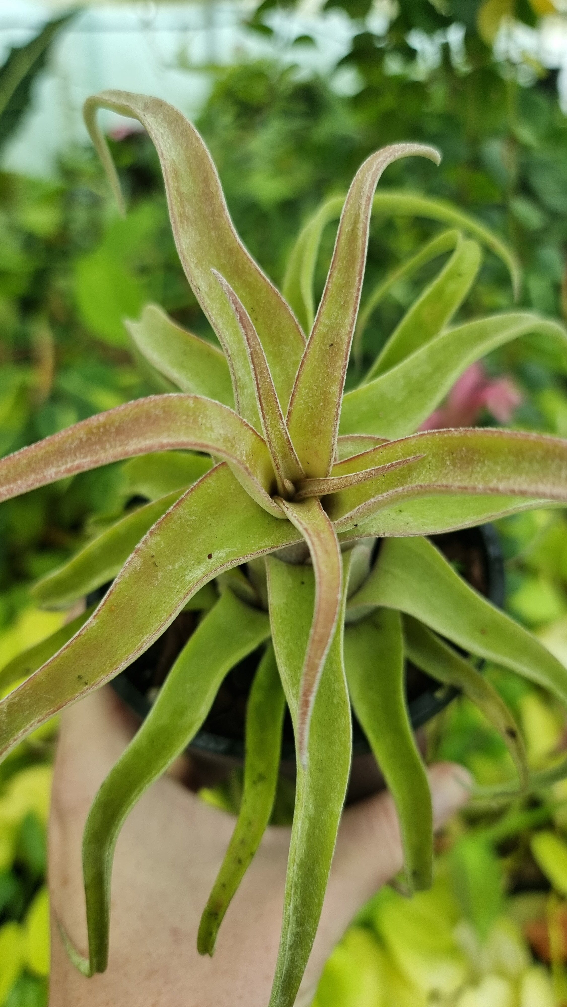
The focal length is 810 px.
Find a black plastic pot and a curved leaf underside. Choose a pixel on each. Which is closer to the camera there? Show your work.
Black plastic pot: at (237, 685), depth ≈ 20.4 cm
Curved leaf underside: at (161, 748), depth ≈ 15.8 cm
Depths: 15.8 < 20.4
Closer: curved leaf underside
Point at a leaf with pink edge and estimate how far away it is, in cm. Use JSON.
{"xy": [337, 321], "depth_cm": 14.6}
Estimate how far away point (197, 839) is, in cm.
22.0
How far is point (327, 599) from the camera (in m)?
0.12
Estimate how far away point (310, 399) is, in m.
0.15
